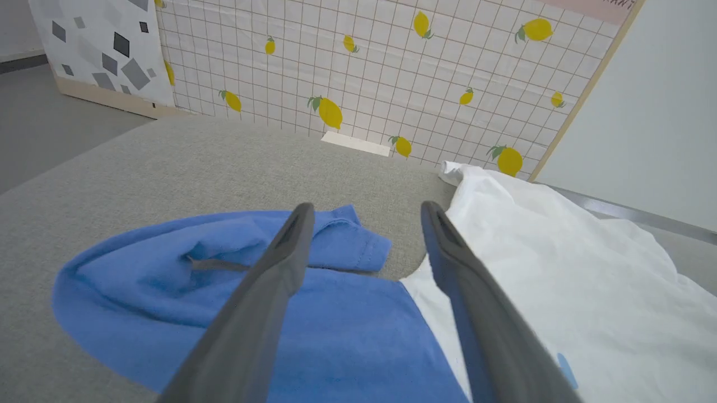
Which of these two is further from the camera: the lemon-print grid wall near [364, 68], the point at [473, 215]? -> lemon-print grid wall near [364, 68]
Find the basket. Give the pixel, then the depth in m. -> Not found
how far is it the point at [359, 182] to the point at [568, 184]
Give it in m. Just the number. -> 1.115
